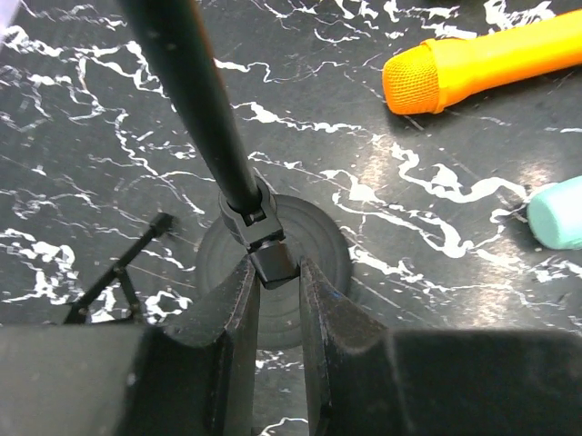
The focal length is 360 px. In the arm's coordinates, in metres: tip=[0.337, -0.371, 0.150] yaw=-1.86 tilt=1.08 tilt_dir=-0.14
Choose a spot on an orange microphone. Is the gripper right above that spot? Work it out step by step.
Orange microphone: at (429, 77)
Where the gripper would land: (327, 275)
Offset right in the image: about 0.077 m
Offset up in the image: about 0.127 m
Image right, in the arm's axes = (cos(yaw), sin(yaw)) = (cos(-1.86), sin(-1.86)) = (-0.285, -0.958)
Image up, in the arm's axes = (-sin(yaw), cos(yaw)) = (0.958, -0.285)
Move = offset right * image right + offset up * image up = 0.077 * (-0.285, -0.958) + 0.127 * (0.958, -0.285) = (0.100, -0.110) m
New position = tip + move = (0.337, -0.371) + (0.100, -0.110) = (0.437, -0.481) m
Distance to move = sqrt(0.100^2 + (-0.110)^2) = 0.149 m
Lined up (within 0.02 m)? 0.149 >= 0.02, so no
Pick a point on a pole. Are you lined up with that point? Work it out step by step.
Pole: at (168, 27)
Where the gripper would land: (327, 275)
Offset right in the image: about 0.011 m (measured in the arm's xy plane; from this camera angle, the point appears left of the landing spot)
Offset up in the image: about 0.030 m
Image right, in the arm's axes = (cos(yaw), sin(yaw)) = (cos(-1.86), sin(-1.86)) = (-0.285, -0.958)
Image up, in the arm's axes = (-sin(yaw), cos(yaw)) = (0.958, -0.285)
Move = offset right * image right + offset up * image up = 0.011 * (-0.285, -0.958) + 0.030 * (0.958, -0.285) = (0.026, -0.019) m
New position = tip + move = (0.337, -0.371) + (0.026, -0.019) = (0.363, -0.390) m
Distance to move = sqrt(0.026^2 + (-0.019)^2) = 0.032 m
Lined up (within 0.02 m)? 0.032 >= 0.02, so no
